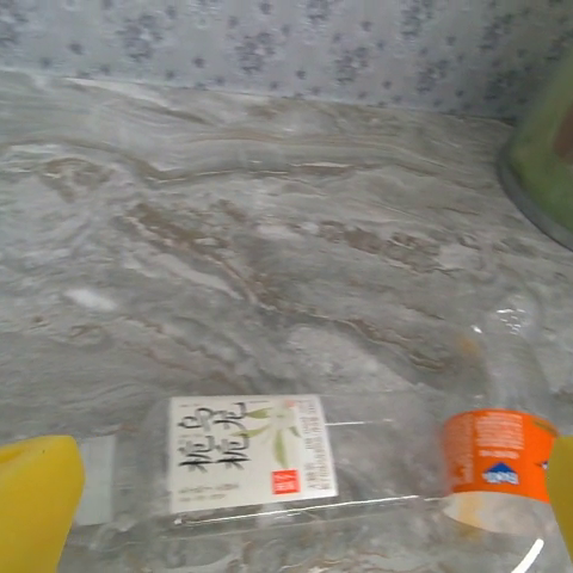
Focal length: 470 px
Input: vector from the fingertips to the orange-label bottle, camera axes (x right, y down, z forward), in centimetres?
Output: (10.5, 5.7, 16.4)
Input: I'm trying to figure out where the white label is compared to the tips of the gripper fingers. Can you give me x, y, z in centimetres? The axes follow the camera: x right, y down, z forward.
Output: (-2.7, 5.0, 13.8)
